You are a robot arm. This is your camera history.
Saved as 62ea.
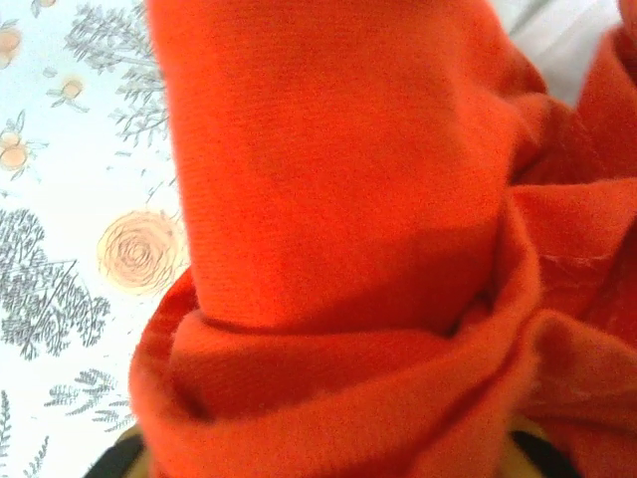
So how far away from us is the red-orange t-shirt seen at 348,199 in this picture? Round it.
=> 3 inches.
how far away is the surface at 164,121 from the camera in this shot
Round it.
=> 7 inches.
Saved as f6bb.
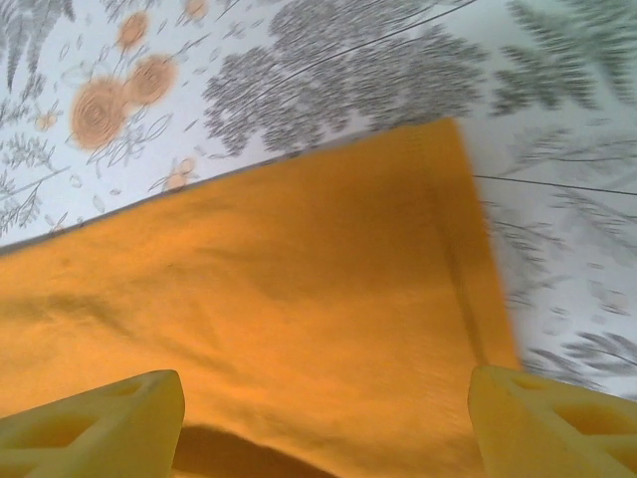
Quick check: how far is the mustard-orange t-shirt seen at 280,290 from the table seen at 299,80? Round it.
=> 4 inches.
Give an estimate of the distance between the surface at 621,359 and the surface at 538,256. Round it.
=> 2 inches.
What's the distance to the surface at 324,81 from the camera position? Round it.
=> 8 inches.
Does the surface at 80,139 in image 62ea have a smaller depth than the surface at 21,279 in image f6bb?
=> Yes.
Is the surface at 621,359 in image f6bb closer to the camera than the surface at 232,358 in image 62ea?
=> No.
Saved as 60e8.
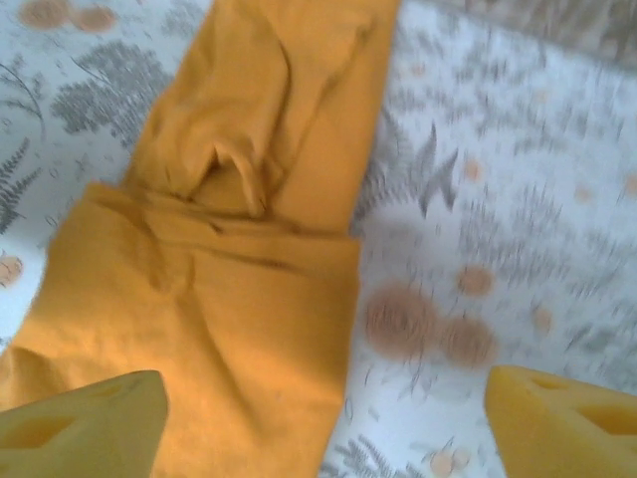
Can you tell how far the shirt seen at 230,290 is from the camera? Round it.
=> 8 inches.
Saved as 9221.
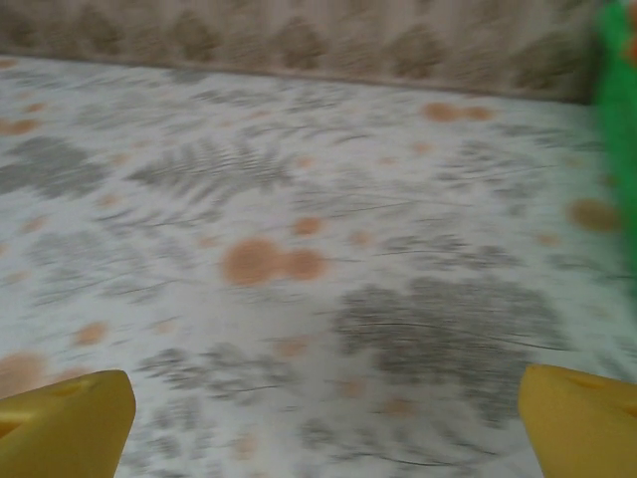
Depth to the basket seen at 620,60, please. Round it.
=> 12 inches.
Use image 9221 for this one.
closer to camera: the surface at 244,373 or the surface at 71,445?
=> The surface at 71,445.
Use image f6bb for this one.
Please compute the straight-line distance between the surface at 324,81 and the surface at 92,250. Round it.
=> 6 inches.
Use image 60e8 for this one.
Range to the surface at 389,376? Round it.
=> 9 inches.
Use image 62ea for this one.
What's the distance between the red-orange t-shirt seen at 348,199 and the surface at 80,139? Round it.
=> 7 inches.
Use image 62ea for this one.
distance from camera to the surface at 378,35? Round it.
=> 3 inches.
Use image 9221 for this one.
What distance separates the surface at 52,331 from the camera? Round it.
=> 11 inches.
